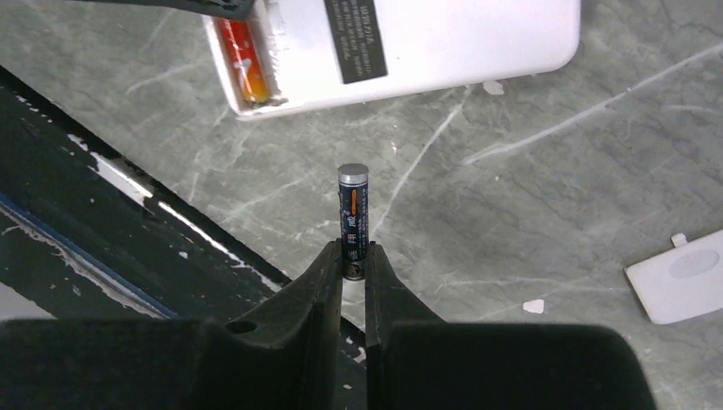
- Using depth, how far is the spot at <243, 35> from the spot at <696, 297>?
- 0.217 meters
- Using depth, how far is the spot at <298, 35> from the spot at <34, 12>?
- 0.127 meters
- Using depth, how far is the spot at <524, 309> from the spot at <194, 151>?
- 0.175 meters
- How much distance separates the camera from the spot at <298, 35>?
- 0.146 meters
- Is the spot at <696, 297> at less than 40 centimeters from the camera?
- yes
